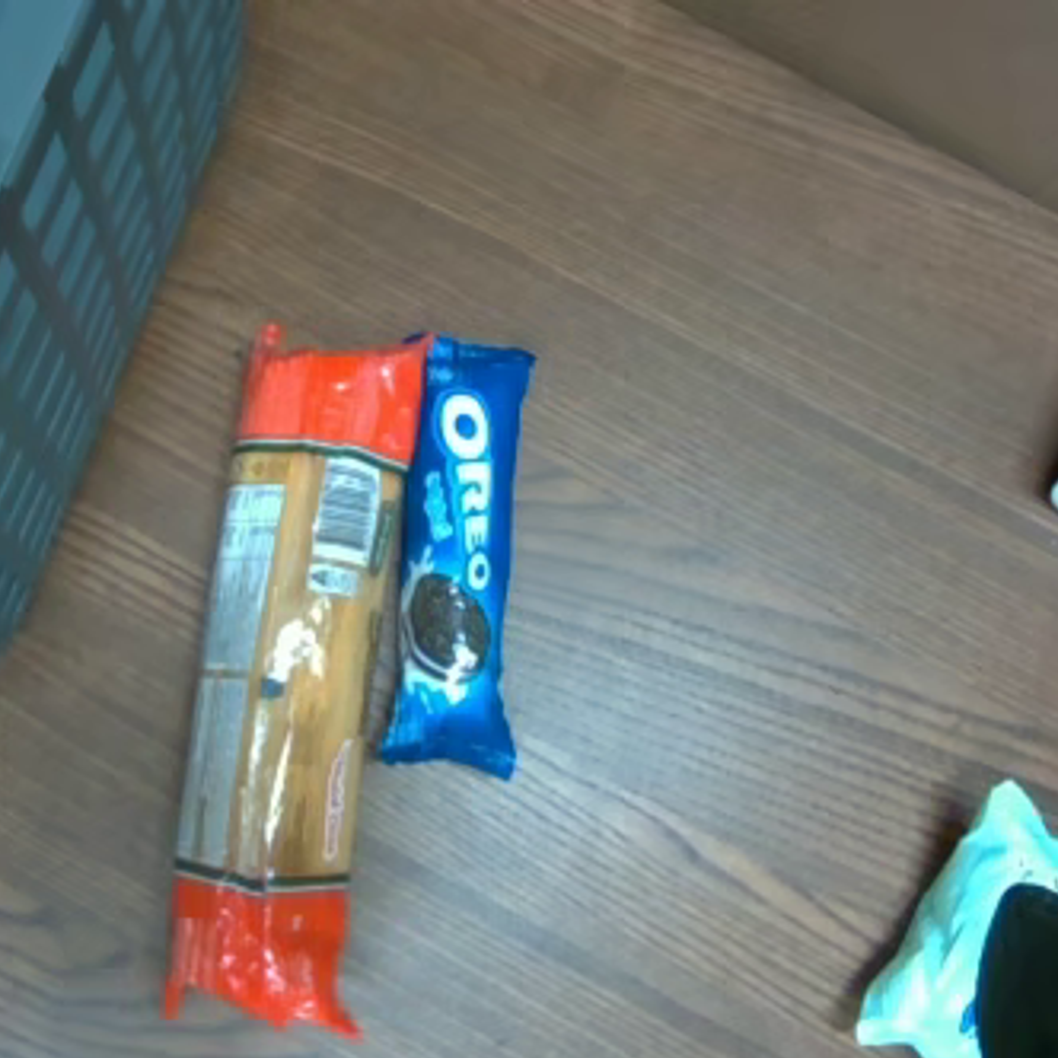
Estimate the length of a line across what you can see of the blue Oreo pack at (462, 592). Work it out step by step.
Actual span ~ 18.1 cm
Edge pixels: (449, 755), (484, 349)
Span in the image = sqrt((484 - 449)**2 + (755 - 349)**2) = 408 px
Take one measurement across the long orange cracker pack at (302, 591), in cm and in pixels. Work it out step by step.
Actual span ~ 27.3 cm
Edge pixels: (258, 1015), (327, 352)
Span in the image = sqrt((327 - 258)**2 + (1015 - 352)**2) = 667 px
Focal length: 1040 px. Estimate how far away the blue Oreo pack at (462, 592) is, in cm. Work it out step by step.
Depth = focal length * actual span / span in the image = 1040 * 18.1 / 408 = 46.1 cm
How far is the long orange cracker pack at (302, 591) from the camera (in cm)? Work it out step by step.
Depth = focal length * actual span / span in the image = 1040 * 27.3 / 667 = 42.6 cm
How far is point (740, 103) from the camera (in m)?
0.54
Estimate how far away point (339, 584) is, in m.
0.43
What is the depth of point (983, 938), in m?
0.09
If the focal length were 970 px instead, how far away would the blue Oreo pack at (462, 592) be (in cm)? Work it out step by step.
Depth = focal length * actual span / span in the image = 970 * 18.1 / 408 = 43.0 cm
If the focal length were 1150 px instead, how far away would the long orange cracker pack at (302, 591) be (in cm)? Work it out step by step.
Depth = focal length * actual span / span in the image = 1150 * 27.3 / 667 = 47.1 cm
